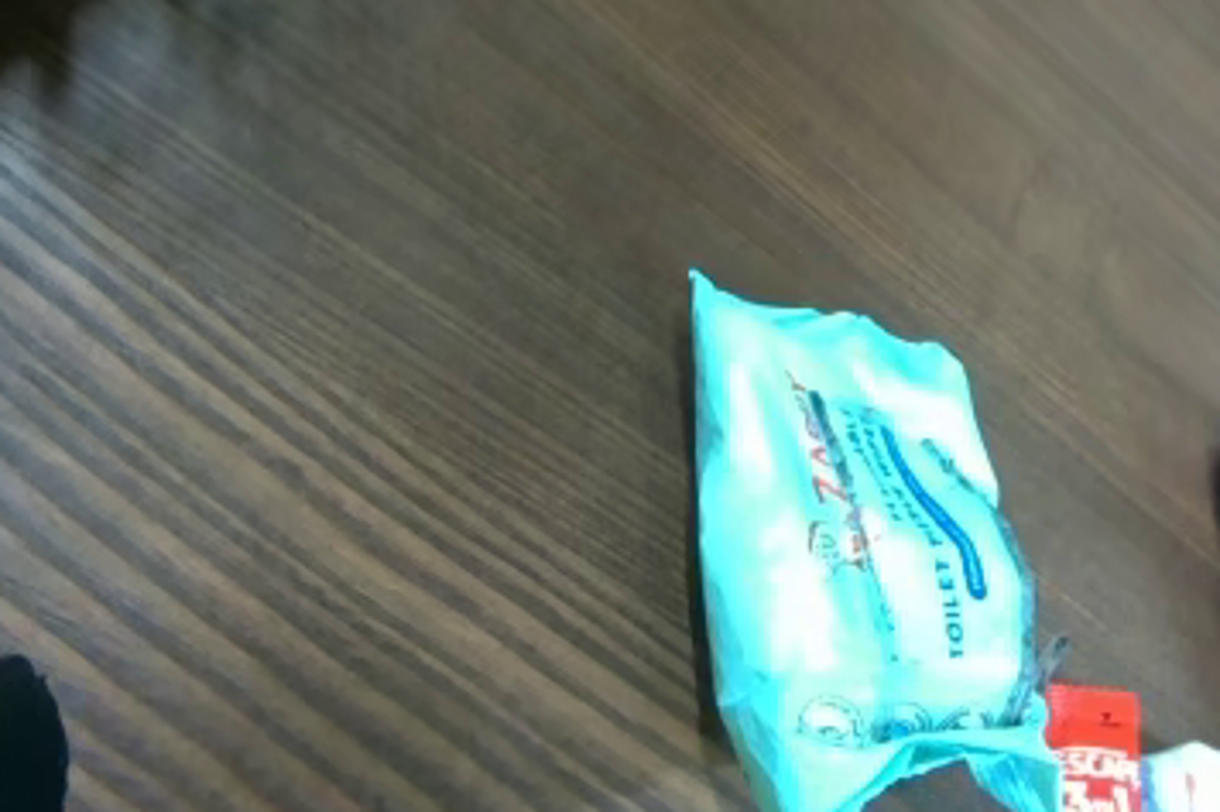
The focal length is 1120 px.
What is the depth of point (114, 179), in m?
0.20
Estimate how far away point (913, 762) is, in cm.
19.9
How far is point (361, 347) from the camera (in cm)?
21.5
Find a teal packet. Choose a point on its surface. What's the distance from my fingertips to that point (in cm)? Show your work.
Where the fingertips would meet: pixel (682, 718), depth ≈ 9.5 cm
Teal packet: pixel (868, 580), depth ≈ 20.8 cm
Ahead = object depth - fingertip depth = 20.8 - 9.5 = 11.3 cm
Right of the fingertips ≈ 3.4 cm
Down from the fingertips ≈ 1.4 cm
Straight-line distance = √(ahead² + right² + down²) = √(11.3² + 3.4² + 1.4²) = 11.9 cm
